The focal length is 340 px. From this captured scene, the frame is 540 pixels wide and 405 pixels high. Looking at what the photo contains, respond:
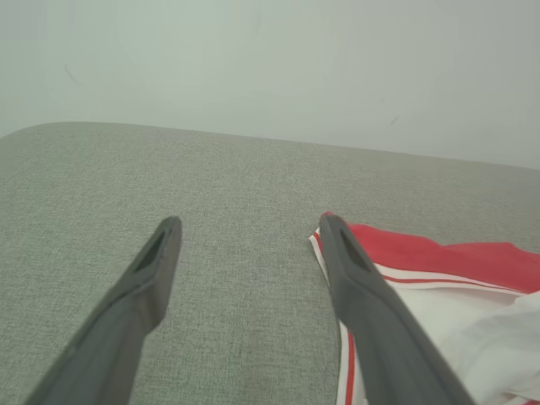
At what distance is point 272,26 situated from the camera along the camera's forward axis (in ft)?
1.78

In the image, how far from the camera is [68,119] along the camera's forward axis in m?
0.59

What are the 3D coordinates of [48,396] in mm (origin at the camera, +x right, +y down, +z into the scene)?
(-38, 33, 52)

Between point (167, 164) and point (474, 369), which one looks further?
point (167, 164)

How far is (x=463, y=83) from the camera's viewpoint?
0.60 m

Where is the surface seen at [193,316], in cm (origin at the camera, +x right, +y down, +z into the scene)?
(-4.7, 6.9, 19.9)

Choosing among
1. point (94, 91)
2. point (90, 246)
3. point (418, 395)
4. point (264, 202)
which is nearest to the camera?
point (418, 395)

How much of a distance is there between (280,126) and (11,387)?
0.55 meters

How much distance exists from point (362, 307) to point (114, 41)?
0.60 metres

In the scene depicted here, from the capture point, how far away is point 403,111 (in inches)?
24.58

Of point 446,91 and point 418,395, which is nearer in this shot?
point 418,395

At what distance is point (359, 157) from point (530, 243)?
0.644ft

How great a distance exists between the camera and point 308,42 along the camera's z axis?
55.7 centimetres

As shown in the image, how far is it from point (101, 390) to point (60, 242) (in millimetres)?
213

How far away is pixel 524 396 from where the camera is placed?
0.17 metres

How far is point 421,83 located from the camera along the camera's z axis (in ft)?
1.97

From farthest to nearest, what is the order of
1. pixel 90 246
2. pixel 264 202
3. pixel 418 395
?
pixel 264 202
pixel 90 246
pixel 418 395

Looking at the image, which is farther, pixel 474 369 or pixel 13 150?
pixel 13 150

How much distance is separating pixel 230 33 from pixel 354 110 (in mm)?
250

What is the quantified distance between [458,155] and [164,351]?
671 mm

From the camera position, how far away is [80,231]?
0.24m

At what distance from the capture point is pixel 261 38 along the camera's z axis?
1.803 feet

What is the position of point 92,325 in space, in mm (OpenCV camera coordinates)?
(-37, 26, 66)
